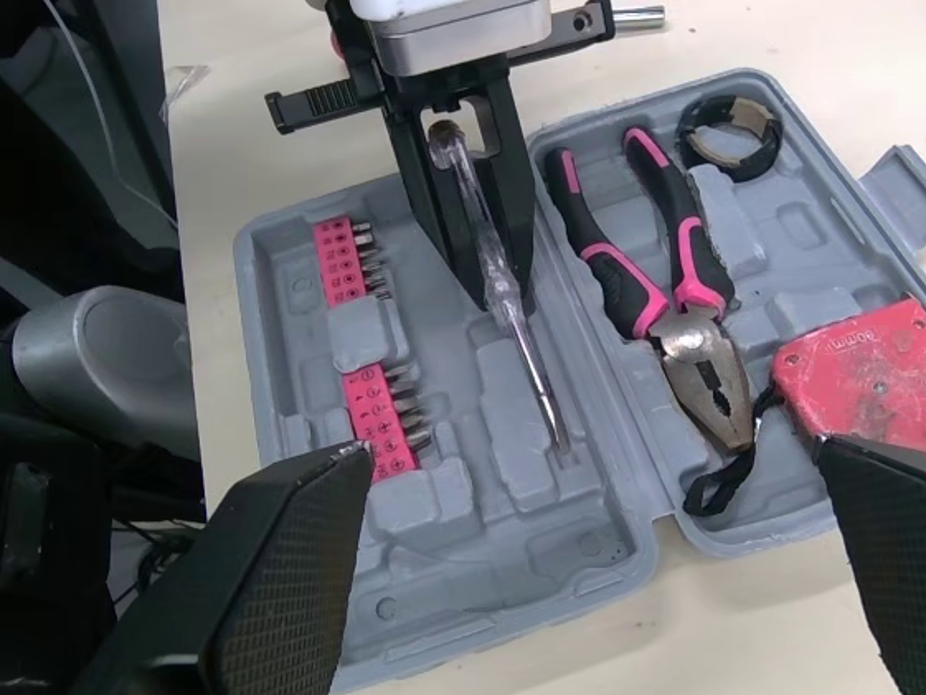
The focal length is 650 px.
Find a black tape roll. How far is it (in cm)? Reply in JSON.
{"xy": [735, 111], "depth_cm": 28.8}
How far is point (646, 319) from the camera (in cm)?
23.7
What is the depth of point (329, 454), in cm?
8.9
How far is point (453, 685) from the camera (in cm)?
20.3
